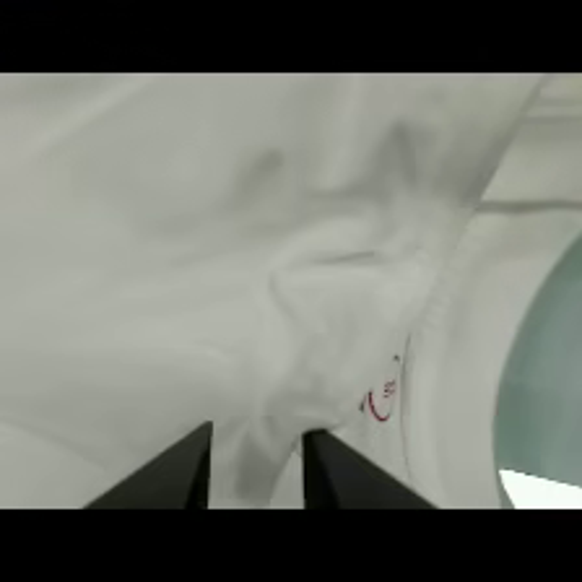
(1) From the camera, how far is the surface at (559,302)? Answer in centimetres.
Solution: 18.7 centimetres
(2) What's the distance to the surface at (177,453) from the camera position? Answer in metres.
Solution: 0.165 metres
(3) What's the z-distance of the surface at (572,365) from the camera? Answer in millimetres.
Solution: 194 millimetres
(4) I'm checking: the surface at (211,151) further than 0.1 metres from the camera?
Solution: yep
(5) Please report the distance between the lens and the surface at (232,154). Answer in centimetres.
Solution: 18.2 centimetres
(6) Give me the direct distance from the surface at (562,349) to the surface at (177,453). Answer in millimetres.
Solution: 127 millimetres
